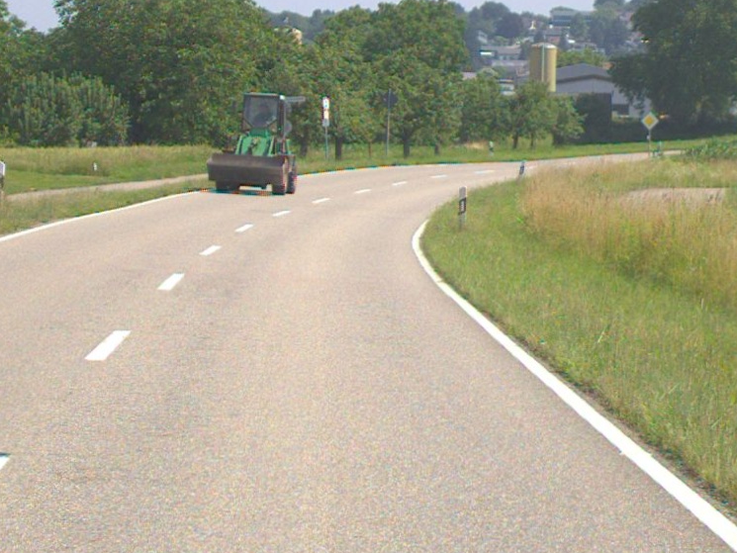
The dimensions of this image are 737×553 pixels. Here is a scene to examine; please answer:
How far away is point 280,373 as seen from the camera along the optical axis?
2325cm

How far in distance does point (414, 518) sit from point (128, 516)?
1.20m

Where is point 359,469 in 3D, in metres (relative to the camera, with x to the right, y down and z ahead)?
(-0.04, 0.93, 16.43)

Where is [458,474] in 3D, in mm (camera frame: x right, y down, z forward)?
(428, 937, 16191)

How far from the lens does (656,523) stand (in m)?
14.2

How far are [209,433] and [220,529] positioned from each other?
4622mm

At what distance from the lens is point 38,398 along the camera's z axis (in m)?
20.4

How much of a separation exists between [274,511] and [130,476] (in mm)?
1598

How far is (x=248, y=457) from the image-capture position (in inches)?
664

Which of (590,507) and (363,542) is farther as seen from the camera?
(590,507)

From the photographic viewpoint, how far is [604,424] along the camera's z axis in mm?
19318

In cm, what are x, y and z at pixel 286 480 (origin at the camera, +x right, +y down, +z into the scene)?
(-38, 94, 1577)

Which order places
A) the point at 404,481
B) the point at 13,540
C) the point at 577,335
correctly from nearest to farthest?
the point at 13,540, the point at 404,481, the point at 577,335

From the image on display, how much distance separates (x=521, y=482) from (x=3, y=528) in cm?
319

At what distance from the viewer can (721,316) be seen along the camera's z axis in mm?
28260

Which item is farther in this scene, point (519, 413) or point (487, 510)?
point (519, 413)

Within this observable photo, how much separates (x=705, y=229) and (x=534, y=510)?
2227 cm

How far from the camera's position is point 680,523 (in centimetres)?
1418

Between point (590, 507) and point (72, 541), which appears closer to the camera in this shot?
point (72, 541)

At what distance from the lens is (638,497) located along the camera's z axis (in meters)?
15.3

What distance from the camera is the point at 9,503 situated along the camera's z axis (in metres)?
14.5

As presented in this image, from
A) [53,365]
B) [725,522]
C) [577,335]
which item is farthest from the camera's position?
[577,335]

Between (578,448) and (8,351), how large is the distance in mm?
7816
